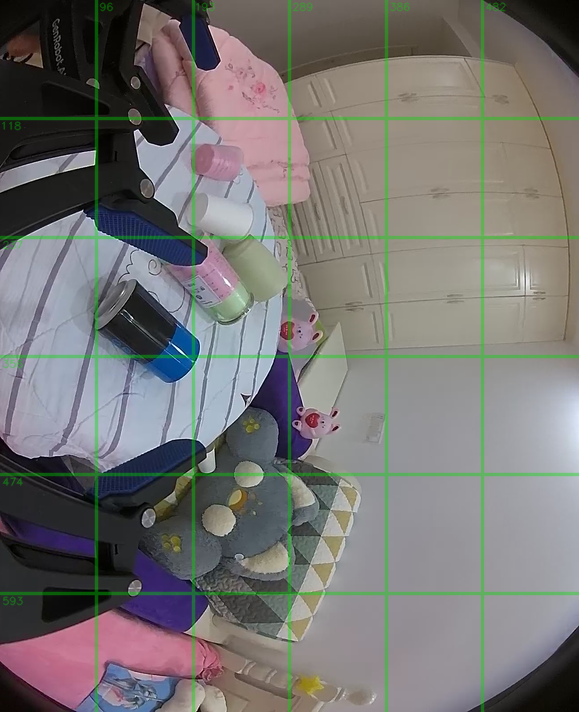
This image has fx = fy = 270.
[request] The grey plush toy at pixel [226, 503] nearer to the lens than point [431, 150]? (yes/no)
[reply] Yes
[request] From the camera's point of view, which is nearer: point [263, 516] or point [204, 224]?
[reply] Point [204, 224]
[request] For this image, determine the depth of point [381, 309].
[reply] 2.034 m
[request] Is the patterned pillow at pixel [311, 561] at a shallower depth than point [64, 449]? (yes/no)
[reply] No
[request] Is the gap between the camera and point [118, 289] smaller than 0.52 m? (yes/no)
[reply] Yes
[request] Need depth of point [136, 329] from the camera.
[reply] 0.237 m
